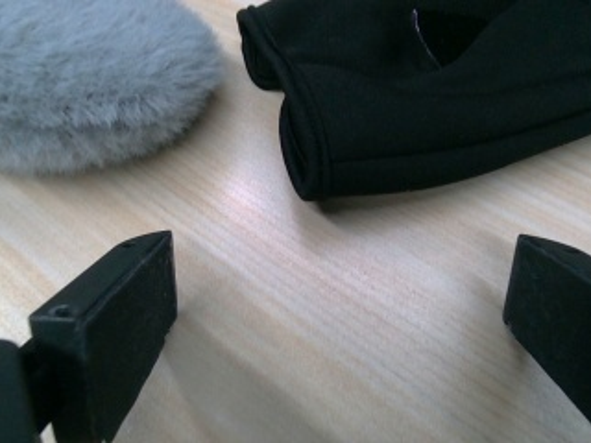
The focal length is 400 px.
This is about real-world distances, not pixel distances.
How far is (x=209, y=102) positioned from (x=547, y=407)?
12.8cm

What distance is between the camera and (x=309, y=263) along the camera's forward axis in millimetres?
108

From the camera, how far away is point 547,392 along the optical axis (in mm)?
92

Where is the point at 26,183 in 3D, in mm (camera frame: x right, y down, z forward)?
(-80, -11, 120)

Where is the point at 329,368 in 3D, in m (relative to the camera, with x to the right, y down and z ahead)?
(0.008, 0.035, 0.096)

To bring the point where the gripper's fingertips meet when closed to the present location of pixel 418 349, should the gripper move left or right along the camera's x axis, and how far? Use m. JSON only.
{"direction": "right", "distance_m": 0.020}

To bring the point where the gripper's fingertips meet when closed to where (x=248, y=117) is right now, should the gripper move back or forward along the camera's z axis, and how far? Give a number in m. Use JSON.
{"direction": "forward", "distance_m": 0.020}

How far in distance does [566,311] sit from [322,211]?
6.4 centimetres

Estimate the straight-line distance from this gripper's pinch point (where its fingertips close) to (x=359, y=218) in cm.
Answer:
1.1

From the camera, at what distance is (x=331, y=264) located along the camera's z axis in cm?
10.8

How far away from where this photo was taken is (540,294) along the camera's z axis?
7.6 cm

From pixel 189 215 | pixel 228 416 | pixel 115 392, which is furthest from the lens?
pixel 189 215

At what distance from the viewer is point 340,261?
0.11m

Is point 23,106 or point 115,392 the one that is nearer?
point 115,392

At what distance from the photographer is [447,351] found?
97 millimetres

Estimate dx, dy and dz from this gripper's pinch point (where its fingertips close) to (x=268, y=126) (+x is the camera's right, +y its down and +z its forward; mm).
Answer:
(-19, -37, 18)

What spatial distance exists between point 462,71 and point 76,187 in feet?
0.38

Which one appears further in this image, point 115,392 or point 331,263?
point 331,263

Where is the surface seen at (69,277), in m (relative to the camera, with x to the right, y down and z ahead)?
(-0.060, 0.015, 0.106)

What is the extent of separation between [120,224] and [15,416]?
76mm

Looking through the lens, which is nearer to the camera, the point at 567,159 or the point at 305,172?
the point at 305,172

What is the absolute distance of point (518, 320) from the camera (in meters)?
0.09

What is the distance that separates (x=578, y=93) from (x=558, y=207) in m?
0.03

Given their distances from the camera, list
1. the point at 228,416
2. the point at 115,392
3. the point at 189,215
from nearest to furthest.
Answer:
the point at 115,392, the point at 228,416, the point at 189,215

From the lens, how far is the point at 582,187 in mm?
119

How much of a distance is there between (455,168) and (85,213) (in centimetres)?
10.4

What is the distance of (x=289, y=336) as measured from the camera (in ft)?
0.33
